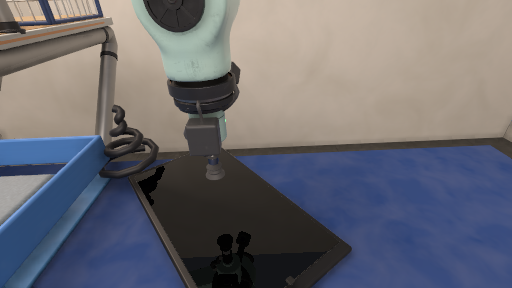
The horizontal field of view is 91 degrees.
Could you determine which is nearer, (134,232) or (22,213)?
(22,213)

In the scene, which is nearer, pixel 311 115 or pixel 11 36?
pixel 11 36

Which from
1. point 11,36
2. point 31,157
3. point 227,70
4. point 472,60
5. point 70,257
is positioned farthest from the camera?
point 472,60

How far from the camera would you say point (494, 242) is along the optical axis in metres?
0.313

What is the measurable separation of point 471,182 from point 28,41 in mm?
922

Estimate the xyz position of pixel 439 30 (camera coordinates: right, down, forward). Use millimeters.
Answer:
(1127, -697, 1563)

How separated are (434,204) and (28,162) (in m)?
0.659

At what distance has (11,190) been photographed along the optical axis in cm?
34.2

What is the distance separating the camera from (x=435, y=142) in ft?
6.357

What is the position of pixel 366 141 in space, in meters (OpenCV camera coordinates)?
(0.848, -0.019, 1.954)

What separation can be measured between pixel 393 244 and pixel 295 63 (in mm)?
1477

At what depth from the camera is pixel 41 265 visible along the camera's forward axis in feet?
0.988

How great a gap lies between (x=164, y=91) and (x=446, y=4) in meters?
1.807

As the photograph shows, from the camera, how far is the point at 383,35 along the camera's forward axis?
156.9 centimetres

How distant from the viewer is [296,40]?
1571 mm

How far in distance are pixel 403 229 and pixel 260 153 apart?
5.140 feet

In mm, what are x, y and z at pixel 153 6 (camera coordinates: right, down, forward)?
(-80, -107, 198)

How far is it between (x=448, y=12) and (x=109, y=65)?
184.3cm

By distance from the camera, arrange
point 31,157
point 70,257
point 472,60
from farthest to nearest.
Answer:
point 472,60 > point 31,157 > point 70,257

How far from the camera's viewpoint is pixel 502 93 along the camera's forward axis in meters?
1.783

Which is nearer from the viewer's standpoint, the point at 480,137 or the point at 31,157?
the point at 31,157

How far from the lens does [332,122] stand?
1.864 meters

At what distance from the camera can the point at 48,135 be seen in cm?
185.9
